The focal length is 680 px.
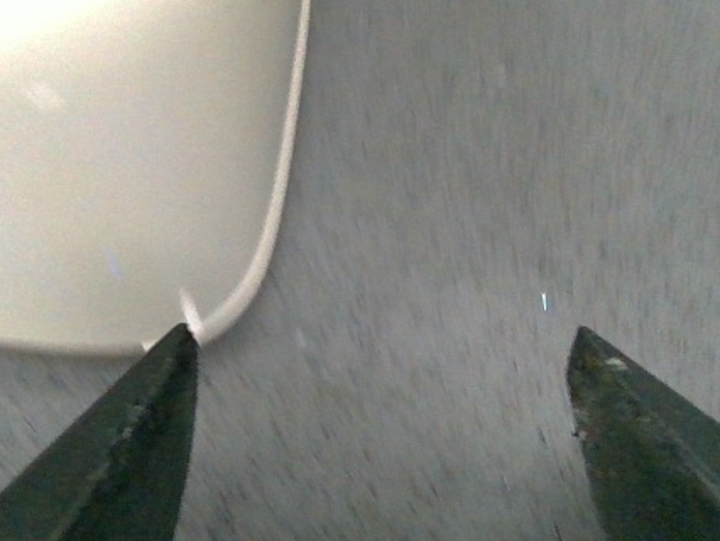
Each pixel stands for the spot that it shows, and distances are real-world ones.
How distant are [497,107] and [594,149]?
48 mm

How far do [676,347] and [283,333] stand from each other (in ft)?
0.493

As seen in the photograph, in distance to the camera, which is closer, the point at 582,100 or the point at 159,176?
the point at 159,176

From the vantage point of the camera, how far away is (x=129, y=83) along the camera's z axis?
4.77 inches

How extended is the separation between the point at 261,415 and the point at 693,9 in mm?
325

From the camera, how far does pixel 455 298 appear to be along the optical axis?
264 mm

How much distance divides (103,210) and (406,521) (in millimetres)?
139

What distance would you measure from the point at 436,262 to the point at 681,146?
0.141 meters

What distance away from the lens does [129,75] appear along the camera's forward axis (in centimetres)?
12.0

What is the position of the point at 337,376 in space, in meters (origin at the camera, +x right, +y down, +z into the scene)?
(-0.008, 0.037, 0.243)

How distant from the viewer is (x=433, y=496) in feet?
0.747

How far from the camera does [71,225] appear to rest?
0.502 feet

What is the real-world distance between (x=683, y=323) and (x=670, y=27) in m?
0.181

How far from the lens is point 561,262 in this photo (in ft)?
0.918

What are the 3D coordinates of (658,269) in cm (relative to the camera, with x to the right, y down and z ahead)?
(12.2, -0.1, 28.4)

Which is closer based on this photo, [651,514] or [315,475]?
[651,514]

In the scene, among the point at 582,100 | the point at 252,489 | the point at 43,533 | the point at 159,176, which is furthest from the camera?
the point at 582,100

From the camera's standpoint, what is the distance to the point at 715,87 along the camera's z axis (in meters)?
0.345

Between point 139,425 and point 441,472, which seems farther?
point 441,472

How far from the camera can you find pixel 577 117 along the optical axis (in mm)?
322

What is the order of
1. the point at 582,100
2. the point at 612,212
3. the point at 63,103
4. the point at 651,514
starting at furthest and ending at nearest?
the point at 582,100, the point at 612,212, the point at 63,103, the point at 651,514

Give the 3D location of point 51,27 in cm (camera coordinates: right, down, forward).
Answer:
(-5.2, -4.0, 10.7)

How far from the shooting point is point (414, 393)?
24.4 cm
